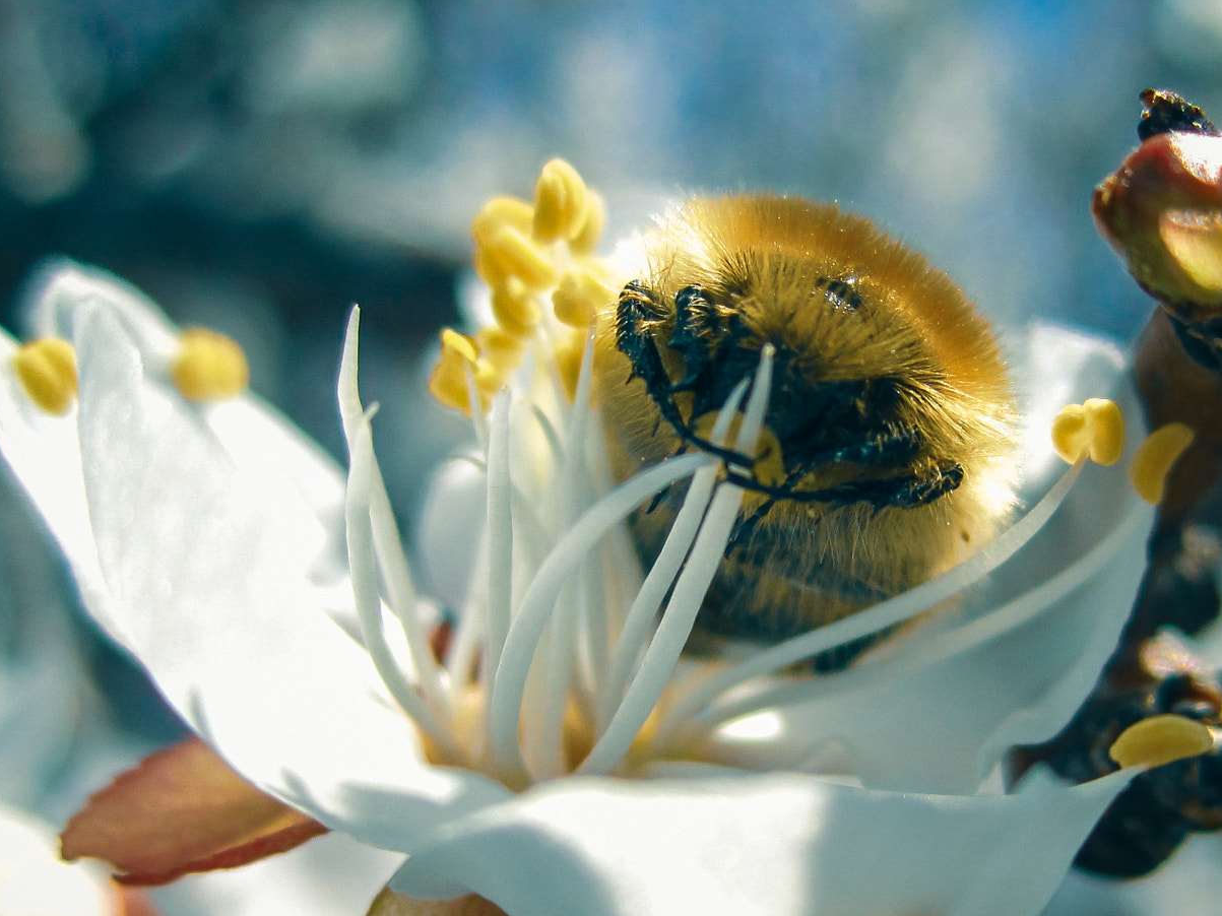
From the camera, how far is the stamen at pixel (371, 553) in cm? Approximately 4.0 cm.
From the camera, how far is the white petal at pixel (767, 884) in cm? Approximately 3.0 cm.
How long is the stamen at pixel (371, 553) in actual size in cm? Maybe 1.2 cm.
